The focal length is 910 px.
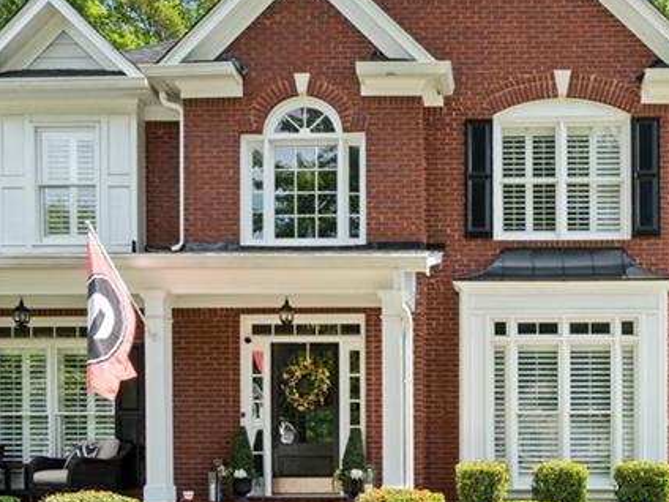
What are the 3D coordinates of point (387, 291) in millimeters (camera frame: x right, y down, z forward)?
(697, 512, 11670)

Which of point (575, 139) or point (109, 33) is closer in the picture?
point (575, 139)

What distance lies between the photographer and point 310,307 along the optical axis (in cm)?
1323

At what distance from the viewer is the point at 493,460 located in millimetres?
12683

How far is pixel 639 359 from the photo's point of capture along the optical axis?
12295 mm

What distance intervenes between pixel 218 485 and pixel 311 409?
1627 mm

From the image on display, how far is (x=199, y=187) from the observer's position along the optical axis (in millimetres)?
13407

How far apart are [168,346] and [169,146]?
355cm

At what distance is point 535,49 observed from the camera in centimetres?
1313

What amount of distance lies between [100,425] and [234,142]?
473 centimetres

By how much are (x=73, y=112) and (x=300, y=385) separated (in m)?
5.23

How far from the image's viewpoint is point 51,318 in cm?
1461

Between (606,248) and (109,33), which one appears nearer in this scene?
(606,248)

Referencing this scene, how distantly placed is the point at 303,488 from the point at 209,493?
130 cm

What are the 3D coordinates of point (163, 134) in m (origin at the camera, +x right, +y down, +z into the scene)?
(-2.49, -1.74, 14.55)

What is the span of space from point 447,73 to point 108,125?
5.13 meters

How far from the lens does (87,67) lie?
14.3 m

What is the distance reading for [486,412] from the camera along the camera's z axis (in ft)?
41.7

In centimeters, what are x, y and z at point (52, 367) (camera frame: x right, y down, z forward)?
(-410, 175, 1462)

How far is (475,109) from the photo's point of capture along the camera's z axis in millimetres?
13255
